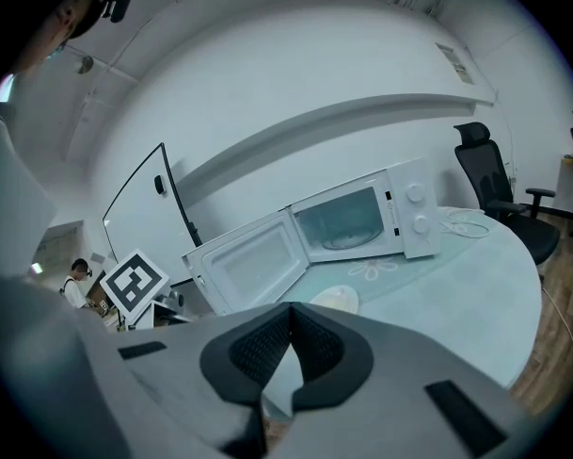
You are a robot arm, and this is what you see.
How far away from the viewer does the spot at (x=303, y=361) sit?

8.1 cm

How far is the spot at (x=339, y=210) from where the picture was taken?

65.9 cm

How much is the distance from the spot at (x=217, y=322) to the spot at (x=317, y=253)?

48.7 cm

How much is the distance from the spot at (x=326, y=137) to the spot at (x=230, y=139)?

62.7 cm

